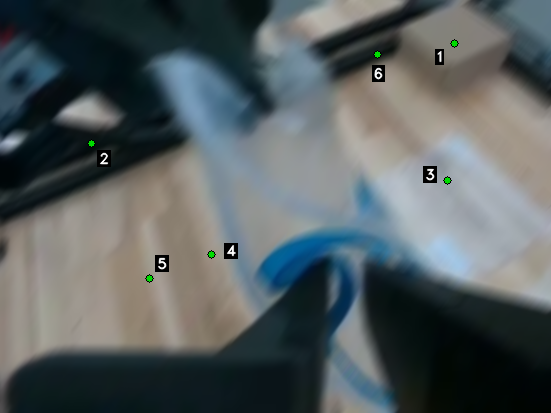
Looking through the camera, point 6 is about 0.545 m away.
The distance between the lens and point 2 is 0.478 m.
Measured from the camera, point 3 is 0.420 m away.
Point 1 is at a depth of 0.469 m.
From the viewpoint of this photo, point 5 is 0.434 m away.
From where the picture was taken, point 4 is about 0.434 m away.
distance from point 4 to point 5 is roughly 0.074 m
